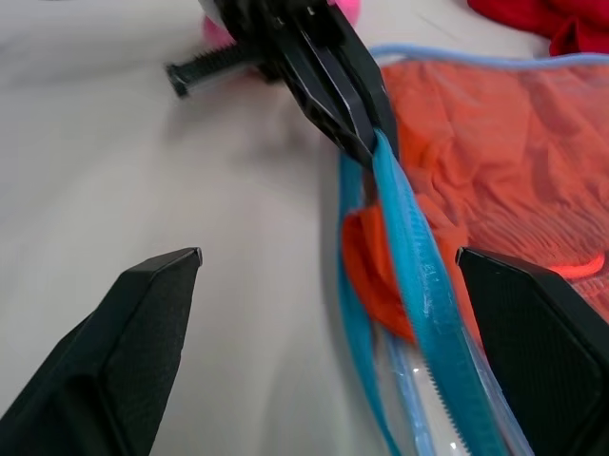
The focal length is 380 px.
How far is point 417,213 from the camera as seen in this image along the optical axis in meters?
0.119

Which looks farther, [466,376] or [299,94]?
[299,94]

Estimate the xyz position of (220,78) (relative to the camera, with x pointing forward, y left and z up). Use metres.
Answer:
(0.175, 0.037, 0.070)

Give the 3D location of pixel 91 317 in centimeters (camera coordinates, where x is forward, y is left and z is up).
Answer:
(6.4, 3.6, -1.5)

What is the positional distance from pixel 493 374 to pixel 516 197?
126 millimetres

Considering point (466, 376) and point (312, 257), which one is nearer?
point (466, 376)

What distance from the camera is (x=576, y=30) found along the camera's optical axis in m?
0.301

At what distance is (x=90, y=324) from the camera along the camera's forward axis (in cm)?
6.3

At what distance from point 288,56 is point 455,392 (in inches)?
5.32

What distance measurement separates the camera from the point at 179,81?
0.542ft

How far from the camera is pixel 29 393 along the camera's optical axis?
5.5 centimetres

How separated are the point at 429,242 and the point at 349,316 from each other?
6.5 cm

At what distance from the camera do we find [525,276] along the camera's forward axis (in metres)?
0.073

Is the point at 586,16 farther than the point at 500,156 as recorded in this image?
Yes

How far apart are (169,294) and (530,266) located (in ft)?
0.253

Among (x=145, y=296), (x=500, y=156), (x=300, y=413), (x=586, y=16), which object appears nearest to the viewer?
(x=145, y=296)

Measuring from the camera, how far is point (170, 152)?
0.222 m

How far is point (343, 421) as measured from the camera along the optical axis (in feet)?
0.455

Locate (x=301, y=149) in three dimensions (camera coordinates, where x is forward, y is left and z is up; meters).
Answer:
(0.229, -0.001, 0.048)

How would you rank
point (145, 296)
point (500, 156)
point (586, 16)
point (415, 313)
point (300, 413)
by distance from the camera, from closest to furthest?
point (145, 296) → point (415, 313) → point (300, 413) → point (500, 156) → point (586, 16)

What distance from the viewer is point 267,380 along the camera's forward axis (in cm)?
14.6

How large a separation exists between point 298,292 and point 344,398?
0.049 m

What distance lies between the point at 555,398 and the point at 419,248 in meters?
0.050
